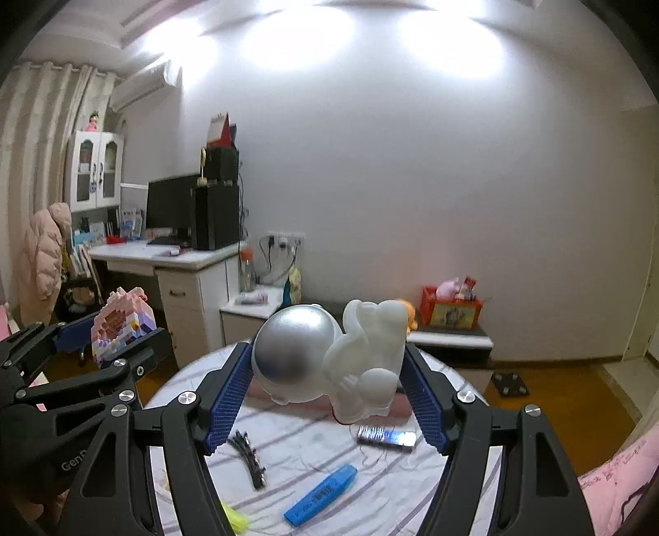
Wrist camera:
What's the camera depth reading for the small shiny rectangular packet at pixel (386, 437)? Measure in centimeters. Use a full sentence. In camera coordinates, the small shiny rectangular packet at pixel (386, 437) has a depth of 28.6 centimeters.
What depth does the camera see the astronaut figurine at pixel (330, 359) at? Measure in centimeters. Use a full sentence. By my estimate, the astronaut figurine at pixel (330, 359) is 8.6 centimeters from the camera.
The flat blue highlighter at pixel (320, 495) nearer to the lens than the spot at (118, 214)? Return a boolean. True
Between the flat blue highlighter at pixel (320, 495) and the small shiny rectangular packet at pixel (386, 437), what's the distance? Measure in centimeters. Use a full sentence. The distance separating the flat blue highlighter at pixel (320, 495) and the small shiny rectangular packet at pixel (386, 437) is roughly 12.3 centimeters.
